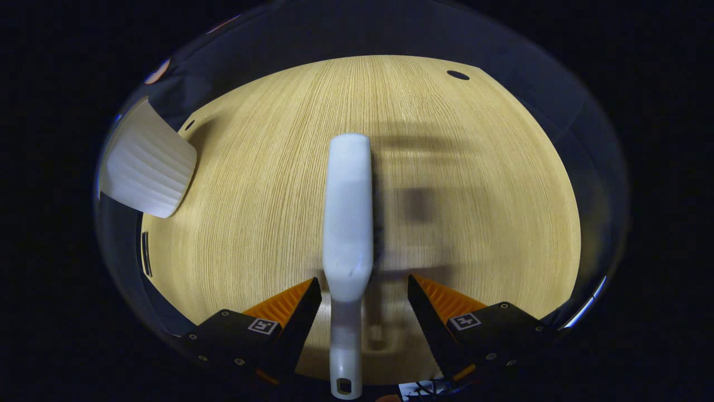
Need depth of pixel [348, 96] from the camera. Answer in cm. Roughly 25.2 cm from the viewpoint.
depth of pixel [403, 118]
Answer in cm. I'd estimate 22.1 cm.
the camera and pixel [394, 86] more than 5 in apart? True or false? True.
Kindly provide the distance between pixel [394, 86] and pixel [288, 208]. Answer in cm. ~29.3 cm
